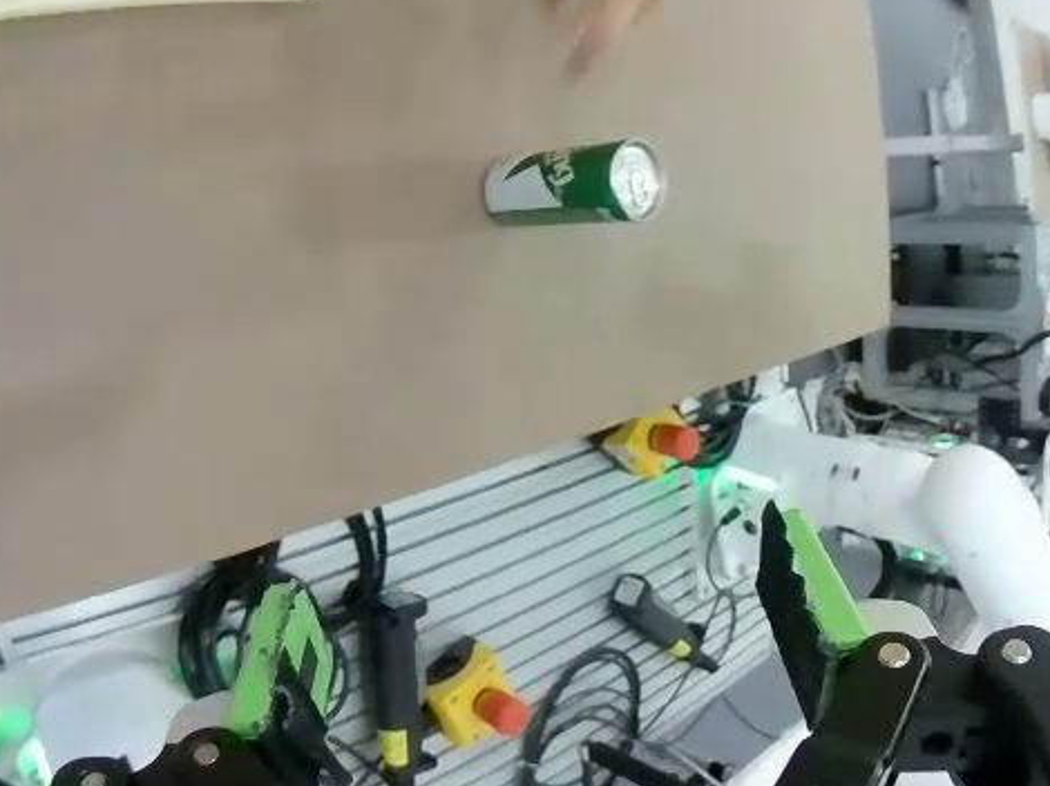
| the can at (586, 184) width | 2 inches |
